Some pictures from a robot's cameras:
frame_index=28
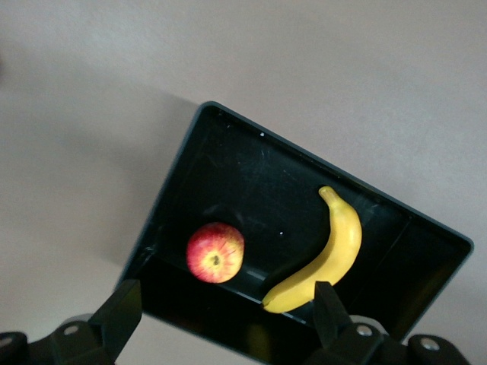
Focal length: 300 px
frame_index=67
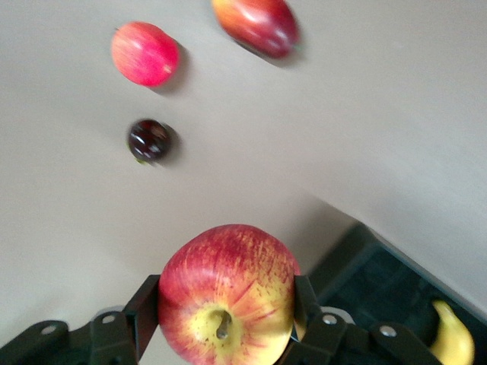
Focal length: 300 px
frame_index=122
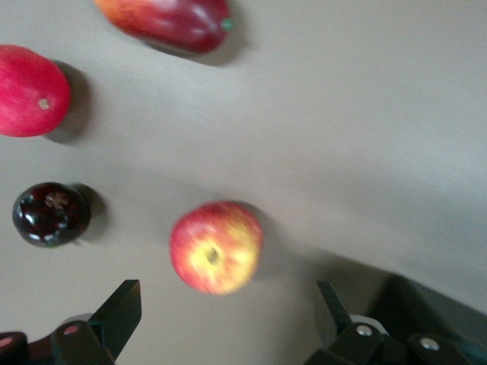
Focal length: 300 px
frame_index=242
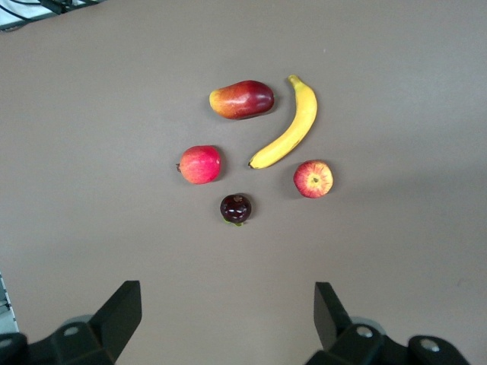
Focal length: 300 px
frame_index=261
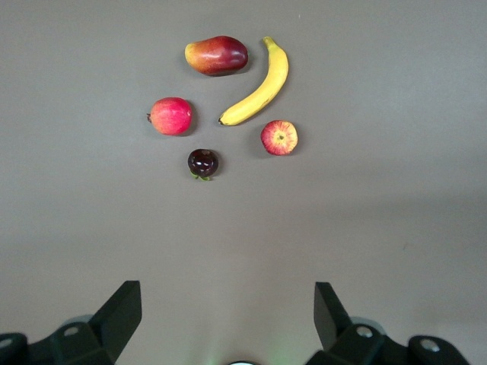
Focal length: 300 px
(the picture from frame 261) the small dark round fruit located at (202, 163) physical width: 6.0cm
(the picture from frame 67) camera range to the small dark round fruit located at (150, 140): 39.0cm
